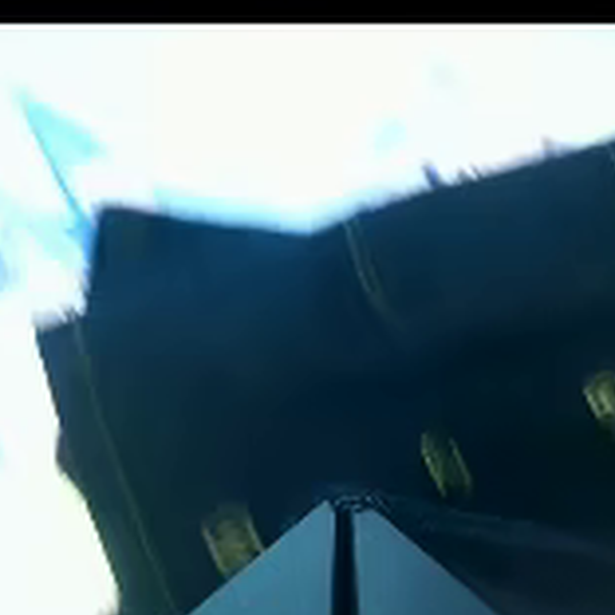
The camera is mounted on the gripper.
the spot at [25, 569] distance to camera: 36.0 cm.
which nearer the spot at [380, 84] vs the spot at [13, 356]: The spot at [13, 356].
the spot at [136, 108] depth (from camera): 47.0 cm.
the spot at [230, 175] z-depth: 45.2 cm.
camera depth of the spot at [238, 116]: 47.0 cm.
